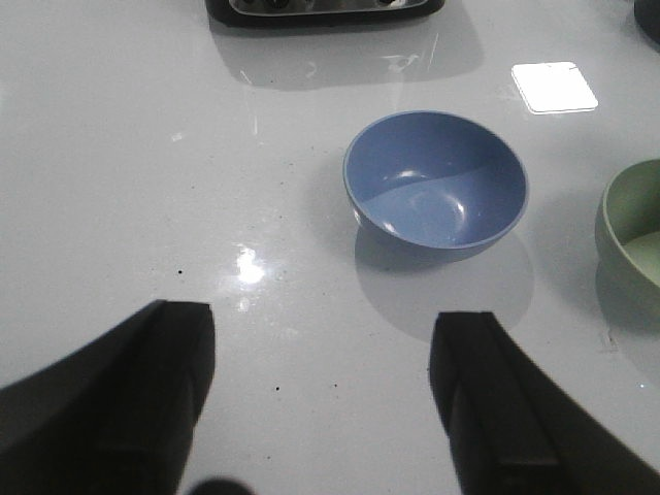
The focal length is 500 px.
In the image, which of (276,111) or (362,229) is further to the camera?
(276,111)

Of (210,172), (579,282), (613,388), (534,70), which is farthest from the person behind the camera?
(534,70)

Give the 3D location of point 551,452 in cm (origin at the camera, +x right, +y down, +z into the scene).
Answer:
(3.2, 3.3, 7.3)

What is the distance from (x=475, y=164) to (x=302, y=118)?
0.17 metres

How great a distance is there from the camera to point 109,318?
358 millimetres

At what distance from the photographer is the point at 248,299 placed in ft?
1.21

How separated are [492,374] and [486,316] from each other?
21 mm

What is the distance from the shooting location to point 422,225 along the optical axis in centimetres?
40.8

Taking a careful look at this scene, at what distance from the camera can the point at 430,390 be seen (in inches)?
12.98

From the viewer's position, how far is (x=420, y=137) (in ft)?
1.38

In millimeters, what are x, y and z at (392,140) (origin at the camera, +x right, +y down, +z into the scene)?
(51, -69, 418)

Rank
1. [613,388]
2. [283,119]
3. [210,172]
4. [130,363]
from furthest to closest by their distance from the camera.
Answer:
[283,119], [210,172], [613,388], [130,363]

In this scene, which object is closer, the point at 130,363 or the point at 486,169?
the point at 130,363

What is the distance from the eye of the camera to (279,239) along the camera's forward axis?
0.40 m

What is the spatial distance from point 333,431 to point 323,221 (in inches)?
6.41

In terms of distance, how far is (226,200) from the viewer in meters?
0.42

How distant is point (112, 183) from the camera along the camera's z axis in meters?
0.43

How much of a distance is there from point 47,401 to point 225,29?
0.56m

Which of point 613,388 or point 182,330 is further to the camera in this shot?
point 613,388

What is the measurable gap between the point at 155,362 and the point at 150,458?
20 millimetres

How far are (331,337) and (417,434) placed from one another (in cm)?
8.2

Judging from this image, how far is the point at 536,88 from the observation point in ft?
1.68

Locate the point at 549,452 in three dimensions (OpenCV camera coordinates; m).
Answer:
(0.031, 0.033, 0.073)
